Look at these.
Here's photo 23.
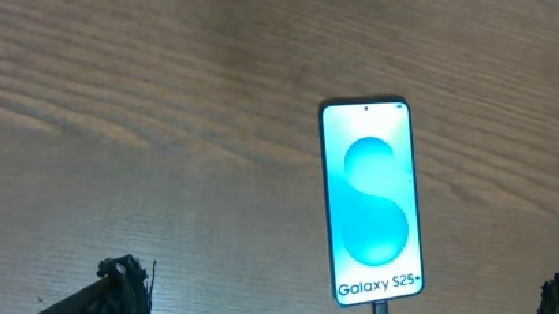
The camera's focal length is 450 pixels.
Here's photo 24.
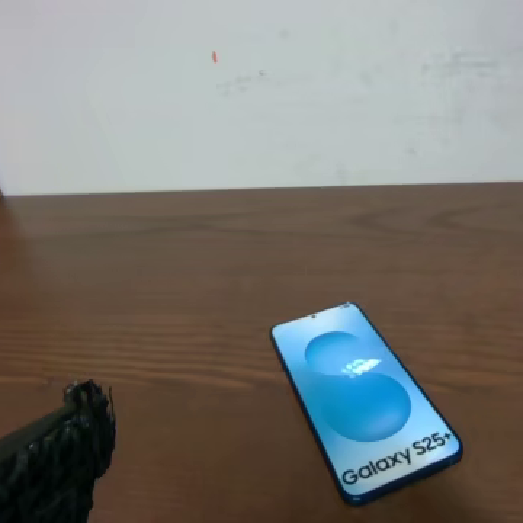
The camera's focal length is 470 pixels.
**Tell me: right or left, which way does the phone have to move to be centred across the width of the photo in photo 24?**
left

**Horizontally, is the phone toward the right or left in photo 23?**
right

